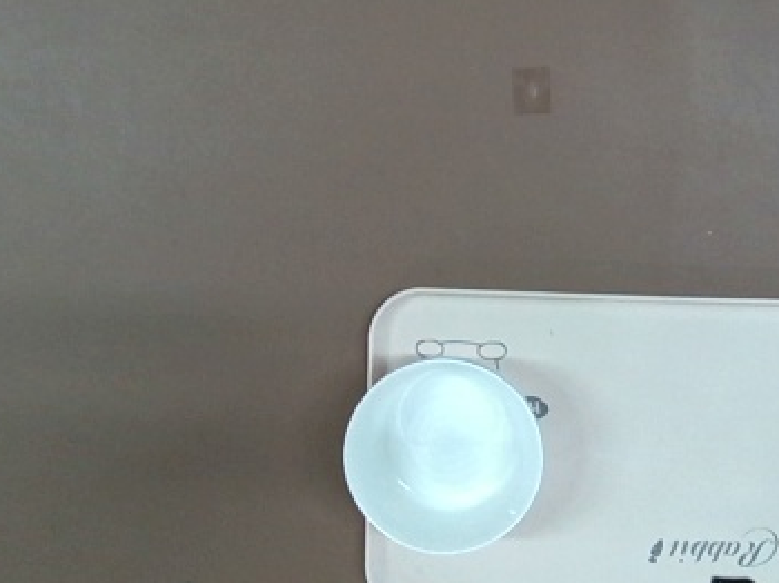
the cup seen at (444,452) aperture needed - 119 mm
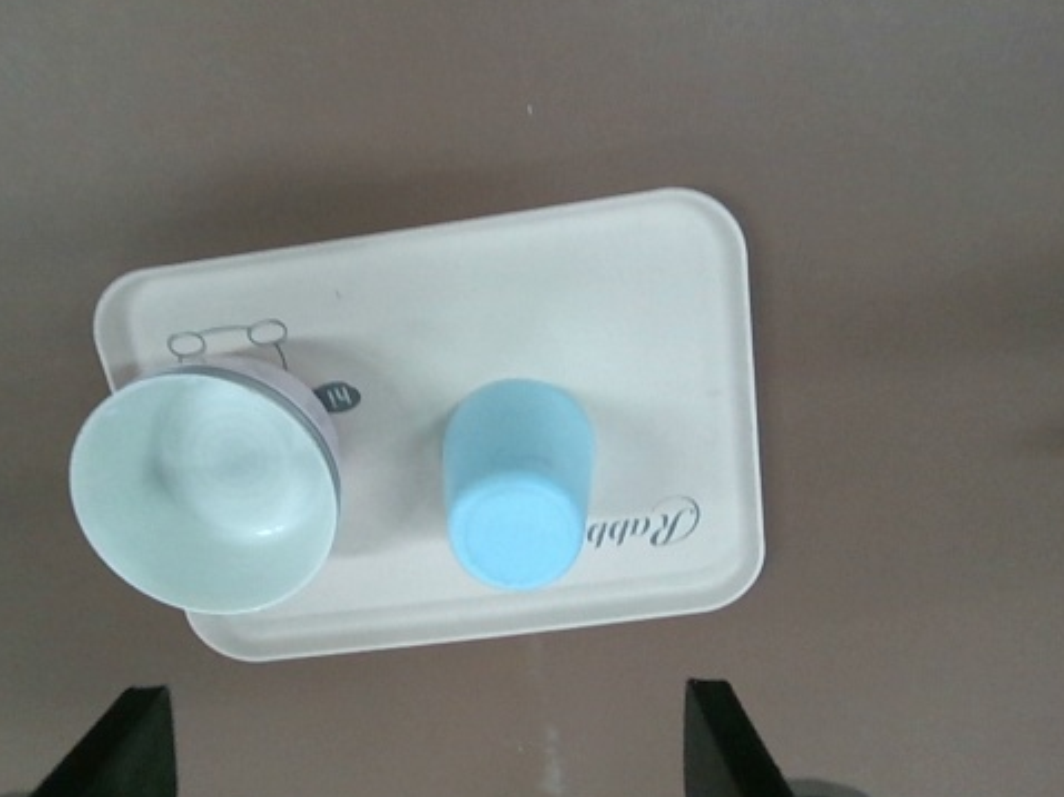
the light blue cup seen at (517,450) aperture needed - 62 mm
